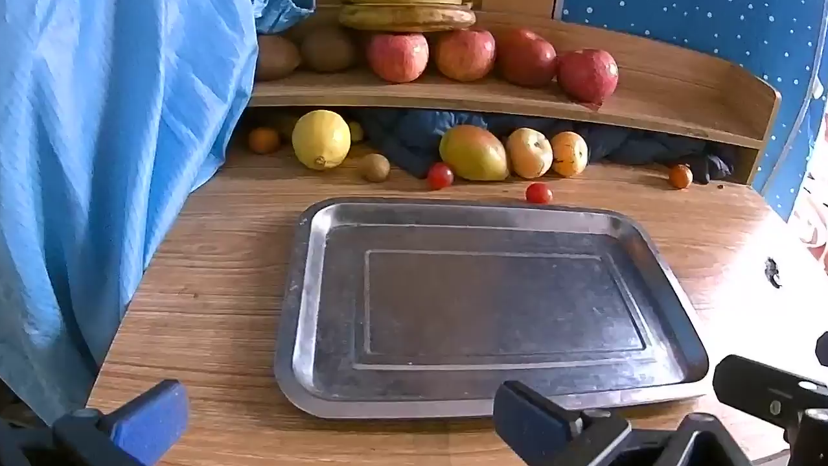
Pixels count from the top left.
- For my lab report, what is the width of the lemon at pixel x=320, y=133?
- approximately 5.5cm
- Camera-wise, the metal tray at pixel x=413, y=305 or the lemon at pixel x=320, y=133, which is closer?
- the metal tray
- What is the distance between the camera and the kiwi at pixel x=327, y=48?
- approximately 46.1cm
